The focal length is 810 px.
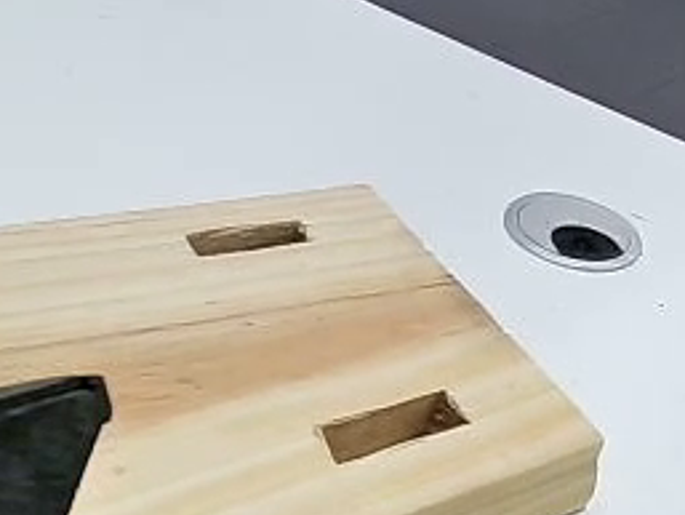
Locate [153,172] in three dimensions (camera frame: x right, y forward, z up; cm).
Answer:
(-6.8, 32.5, 3.0)

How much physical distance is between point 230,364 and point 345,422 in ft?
0.109

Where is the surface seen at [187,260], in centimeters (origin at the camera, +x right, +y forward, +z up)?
(-4.2, 23.9, -0.2)

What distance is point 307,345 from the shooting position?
0.697 ft

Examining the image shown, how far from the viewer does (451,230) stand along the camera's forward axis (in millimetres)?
309

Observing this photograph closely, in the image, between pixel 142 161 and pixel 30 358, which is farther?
pixel 142 161

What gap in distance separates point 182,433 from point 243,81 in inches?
9.67

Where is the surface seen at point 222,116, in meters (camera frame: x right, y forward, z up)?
(-0.048, 0.368, 0.058)

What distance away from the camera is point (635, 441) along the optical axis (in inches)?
8.65

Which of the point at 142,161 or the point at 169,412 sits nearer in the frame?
the point at 169,412

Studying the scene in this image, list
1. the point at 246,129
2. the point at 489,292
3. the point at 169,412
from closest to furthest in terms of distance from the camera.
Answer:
1. the point at 169,412
2. the point at 489,292
3. the point at 246,129

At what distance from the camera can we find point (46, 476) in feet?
0.296

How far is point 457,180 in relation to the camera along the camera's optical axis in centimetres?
34.2

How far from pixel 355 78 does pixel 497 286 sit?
0.570 ft

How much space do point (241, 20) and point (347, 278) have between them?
0.861 feet

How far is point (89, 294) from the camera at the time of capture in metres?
0.222

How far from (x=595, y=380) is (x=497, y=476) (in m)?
0.077

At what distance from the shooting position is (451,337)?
218 millimetres

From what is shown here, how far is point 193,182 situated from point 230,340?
12.1 centimetres

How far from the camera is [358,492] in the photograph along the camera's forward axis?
0.173 meters

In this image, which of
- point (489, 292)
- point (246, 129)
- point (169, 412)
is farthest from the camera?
point (246, 129)

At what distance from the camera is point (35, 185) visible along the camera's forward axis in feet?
1.016
